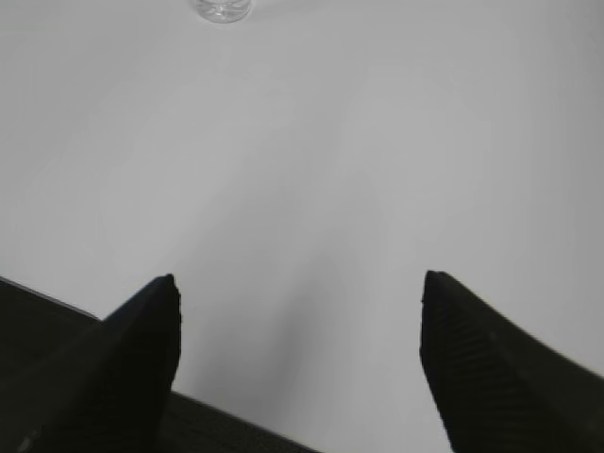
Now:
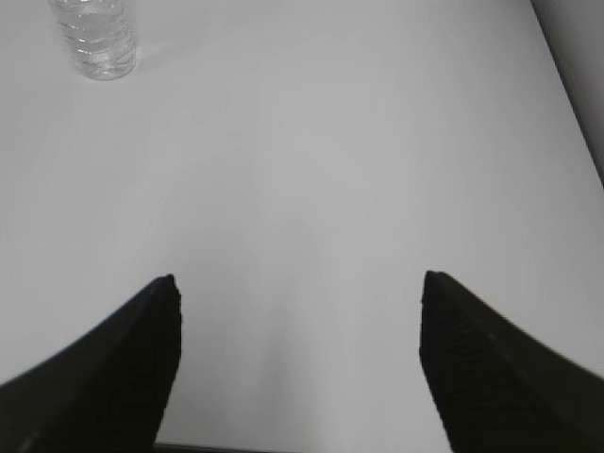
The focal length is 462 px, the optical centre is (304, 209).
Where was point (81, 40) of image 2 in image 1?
out of view
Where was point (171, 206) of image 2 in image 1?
[249, 164]
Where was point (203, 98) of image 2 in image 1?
[306, 62]
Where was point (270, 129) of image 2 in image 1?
[365, 109]
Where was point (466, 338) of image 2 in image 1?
on the gripper
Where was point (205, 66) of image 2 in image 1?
[316, 28]
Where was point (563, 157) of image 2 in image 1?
out of view
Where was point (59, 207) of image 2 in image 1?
[147, 139]
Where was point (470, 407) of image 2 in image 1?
on the gripper
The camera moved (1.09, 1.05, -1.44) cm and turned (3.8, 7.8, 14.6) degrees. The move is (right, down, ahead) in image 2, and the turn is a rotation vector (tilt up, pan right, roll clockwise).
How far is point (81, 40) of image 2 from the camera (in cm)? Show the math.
Match in image 1: out of view, so can't triangulate
Depth by eye ≈ 42.9 cm
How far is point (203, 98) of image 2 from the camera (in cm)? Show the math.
Match in image 1: (306, 62)
Lens distortion: small
Without the rotation = (306, 62) rotated by (-3.8, -7.8, -14.6) degrees = (211, 105)
Shift in x = 211 − 203 = 8 px, too small to triangulate
Depth by eye ≈ 48.7 cm
